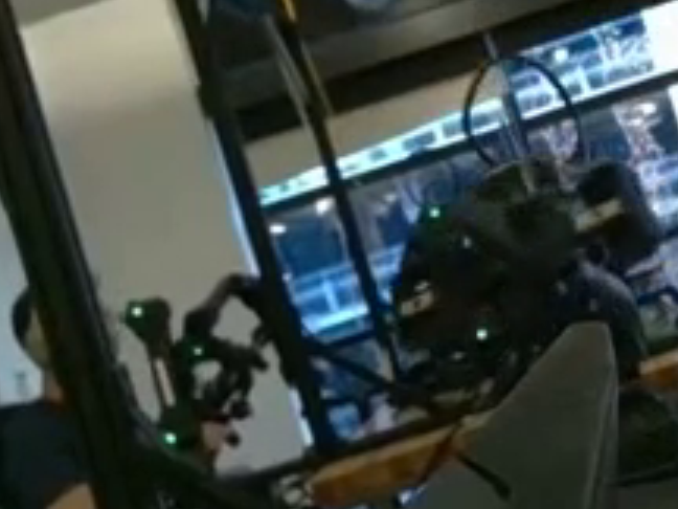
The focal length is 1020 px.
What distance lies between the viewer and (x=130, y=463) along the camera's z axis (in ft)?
2.584

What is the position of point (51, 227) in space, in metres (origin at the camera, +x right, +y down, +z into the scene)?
(-0.189, -0.020, 0.756)

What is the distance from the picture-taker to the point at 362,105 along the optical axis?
4.108m

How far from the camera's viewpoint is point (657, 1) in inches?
152.50

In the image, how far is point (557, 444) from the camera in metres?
0.075

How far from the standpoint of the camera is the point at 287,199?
148.05 inches

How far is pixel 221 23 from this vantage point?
141.52 inches

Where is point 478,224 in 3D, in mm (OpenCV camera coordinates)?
(83, -18, 605)

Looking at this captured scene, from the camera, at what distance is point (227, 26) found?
141.66 inches

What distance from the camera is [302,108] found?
3632mm

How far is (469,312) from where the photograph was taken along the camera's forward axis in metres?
0.622

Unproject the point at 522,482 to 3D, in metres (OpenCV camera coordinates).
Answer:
(0.013, 0.016, 0.070)
